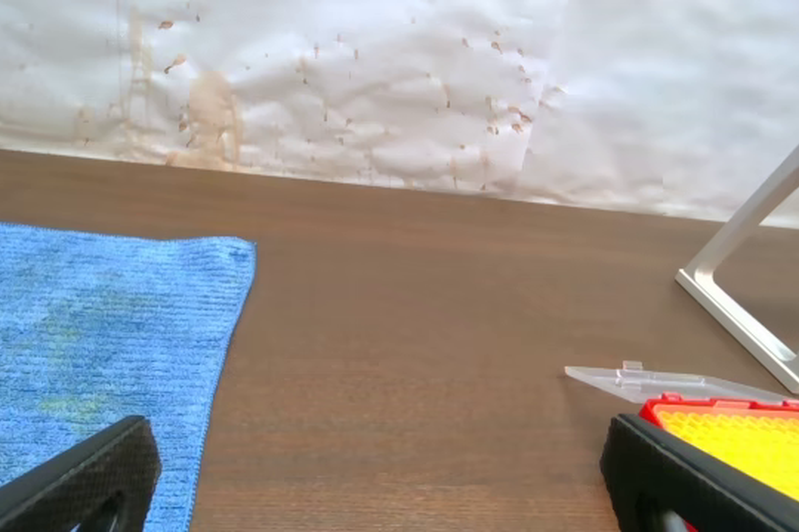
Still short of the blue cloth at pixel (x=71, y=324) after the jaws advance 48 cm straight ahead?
No
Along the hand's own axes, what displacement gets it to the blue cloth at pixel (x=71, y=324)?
22.1 cm left, then 11.1 cm down, then 19.7 cm forward
